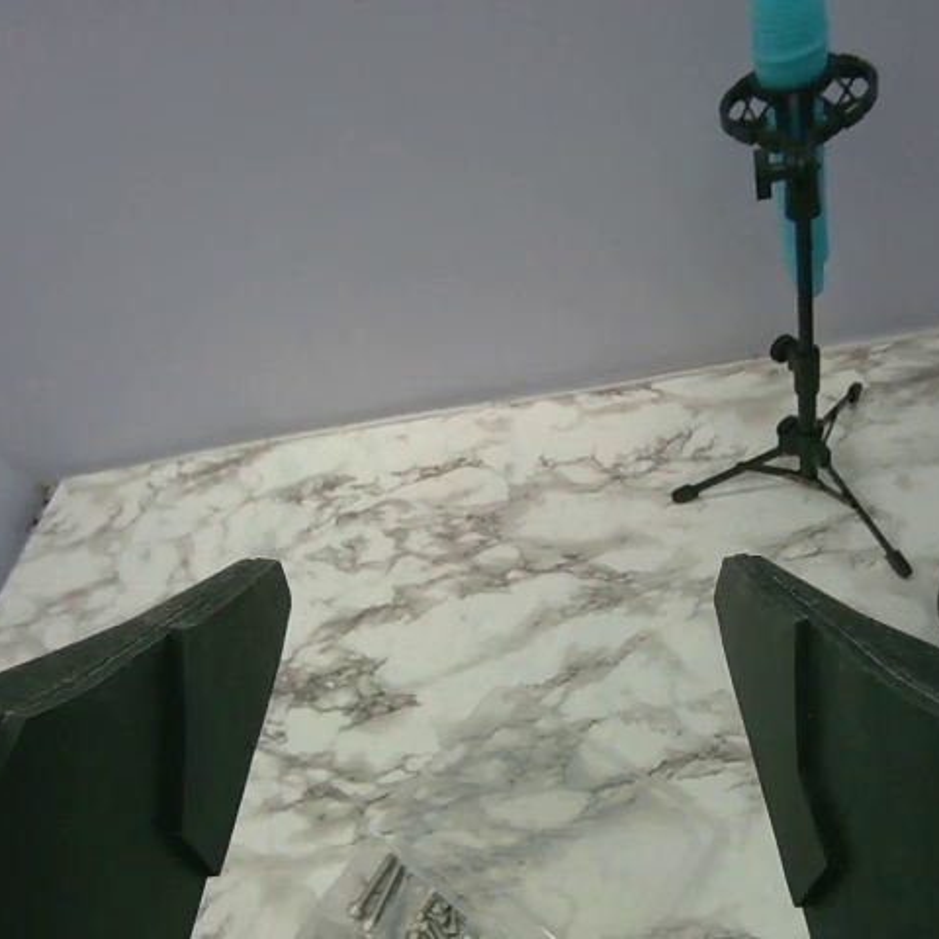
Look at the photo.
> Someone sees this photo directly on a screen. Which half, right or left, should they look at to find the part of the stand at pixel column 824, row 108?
Right
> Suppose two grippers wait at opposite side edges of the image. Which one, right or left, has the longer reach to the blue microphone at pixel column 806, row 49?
Left
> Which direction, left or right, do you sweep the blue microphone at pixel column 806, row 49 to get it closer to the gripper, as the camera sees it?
Left
